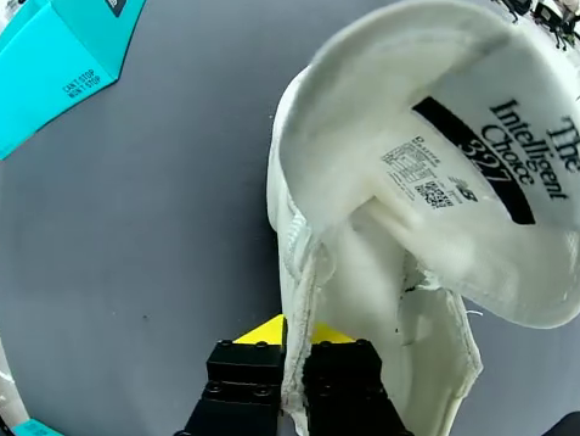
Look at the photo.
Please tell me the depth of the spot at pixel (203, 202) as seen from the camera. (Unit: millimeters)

186

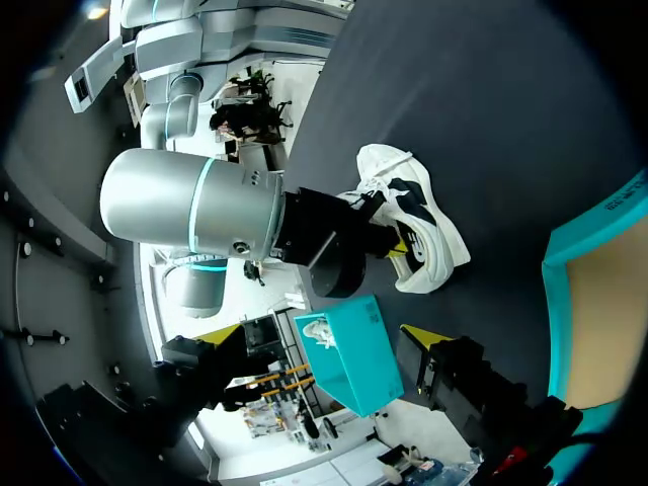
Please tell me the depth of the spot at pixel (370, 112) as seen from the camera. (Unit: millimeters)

390

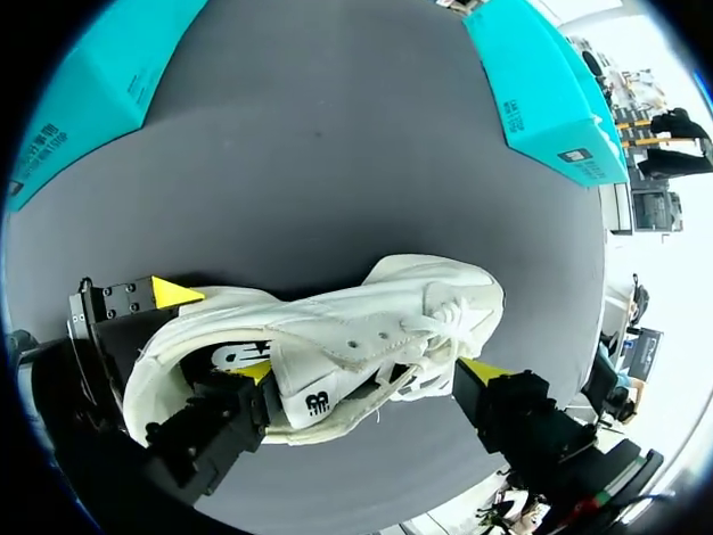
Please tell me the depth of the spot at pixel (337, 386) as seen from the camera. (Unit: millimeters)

102

